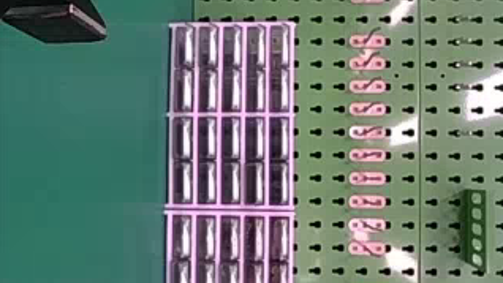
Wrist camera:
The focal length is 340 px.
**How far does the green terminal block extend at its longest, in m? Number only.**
0.158

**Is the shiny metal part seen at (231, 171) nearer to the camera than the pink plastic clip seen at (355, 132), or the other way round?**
shiny metal part

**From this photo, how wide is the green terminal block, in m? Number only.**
0.050

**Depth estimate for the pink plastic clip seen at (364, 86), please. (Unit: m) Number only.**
0.743

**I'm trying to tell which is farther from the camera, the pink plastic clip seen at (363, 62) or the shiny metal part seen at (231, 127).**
pink plastic clip

